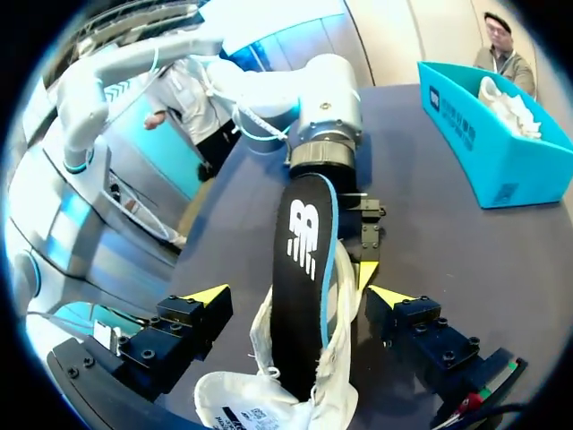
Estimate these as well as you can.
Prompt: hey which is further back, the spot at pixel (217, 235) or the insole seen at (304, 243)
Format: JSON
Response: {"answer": "spot at pixel (217, 235)"}

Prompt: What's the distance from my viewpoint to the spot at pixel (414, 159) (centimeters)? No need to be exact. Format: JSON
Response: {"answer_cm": 30}

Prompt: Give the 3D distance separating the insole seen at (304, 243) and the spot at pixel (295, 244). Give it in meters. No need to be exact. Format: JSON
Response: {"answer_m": 0.01}

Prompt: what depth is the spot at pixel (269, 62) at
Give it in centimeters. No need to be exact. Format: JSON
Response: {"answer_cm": 140}

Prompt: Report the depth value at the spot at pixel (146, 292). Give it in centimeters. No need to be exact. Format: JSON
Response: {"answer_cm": 50}

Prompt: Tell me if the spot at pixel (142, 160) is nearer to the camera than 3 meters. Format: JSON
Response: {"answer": true}

